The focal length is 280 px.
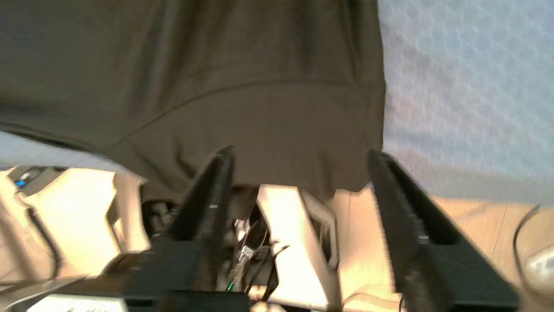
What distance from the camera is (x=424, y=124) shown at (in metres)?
0.144

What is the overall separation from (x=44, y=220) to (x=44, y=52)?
1.208 meters

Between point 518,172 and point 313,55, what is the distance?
0.122 metres

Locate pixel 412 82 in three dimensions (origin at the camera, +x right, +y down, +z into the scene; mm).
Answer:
(66, -37, 137)

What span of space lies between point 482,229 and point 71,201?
1.283 metres

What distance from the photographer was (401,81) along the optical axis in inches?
5.43

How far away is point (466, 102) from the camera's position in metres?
0.135

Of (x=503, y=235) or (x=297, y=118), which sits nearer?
(x=297, y=118)

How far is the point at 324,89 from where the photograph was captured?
14.4 cm

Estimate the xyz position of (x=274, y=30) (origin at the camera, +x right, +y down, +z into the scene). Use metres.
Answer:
(-0.002, -0.062, 0.137)

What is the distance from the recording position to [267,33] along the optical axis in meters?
0.139

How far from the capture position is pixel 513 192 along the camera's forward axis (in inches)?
6.02

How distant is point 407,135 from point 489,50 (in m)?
0.051

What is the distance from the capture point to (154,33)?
0.480 ft

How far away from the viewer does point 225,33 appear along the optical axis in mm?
143

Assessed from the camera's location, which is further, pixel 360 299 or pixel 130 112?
pixel 360 299

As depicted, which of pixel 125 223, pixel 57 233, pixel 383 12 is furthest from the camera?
pixel 57 233

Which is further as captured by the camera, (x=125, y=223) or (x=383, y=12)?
(x=125, y=223)

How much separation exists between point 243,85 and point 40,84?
0.124 m

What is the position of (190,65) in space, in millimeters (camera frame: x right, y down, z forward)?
(-49, -51, 154)

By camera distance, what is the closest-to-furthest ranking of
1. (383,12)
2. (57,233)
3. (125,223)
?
(383,12), (125,223), (57,233)

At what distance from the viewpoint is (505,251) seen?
70.9 cm

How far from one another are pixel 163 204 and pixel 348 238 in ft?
1.720
